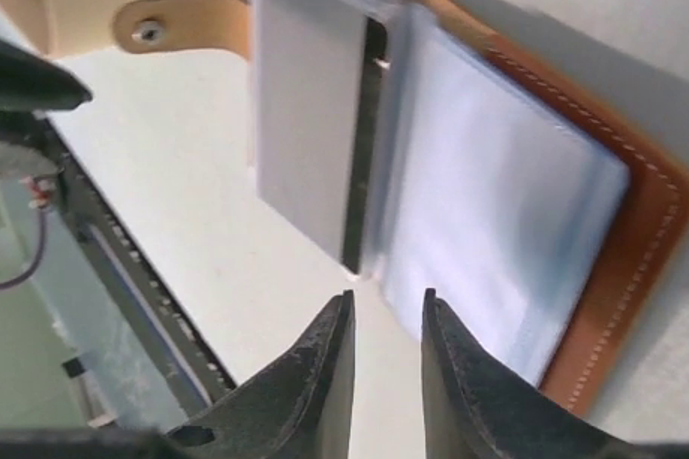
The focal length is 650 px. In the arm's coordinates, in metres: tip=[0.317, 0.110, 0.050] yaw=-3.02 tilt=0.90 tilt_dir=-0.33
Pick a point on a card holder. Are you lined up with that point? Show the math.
Card holder: at (460, 174)
Spot straight below the gripper: (469, 263)
Offset right in the image: about -0.004 m
Offset up in the image: about 0.023 m
Image right, in the arm's axes = (cos(yaw), sin(yaw)) = (cos(-3.02), sin(-3.02)) = (-0.993, -0.121)
Image up, in the arm's axes = (-sin(yaw), cos(yaw)) = (0.121, -0.993)
Move = offset right * image right + offset up * image up = -0.004 * (-0.993, -0.121) + 0.023 * (0.121, -0.993) = (0.007, -0.022) m
New position = tip + move = (0.317, 0.110) + (0.007, -0.022) = (0.324, 0.088) m
Distance to move = sqrt(0.007^2 + (-0.022)^2) = 0.023 m
Lined up (within 0.02 m)? 0.023 >= 0.02, so no
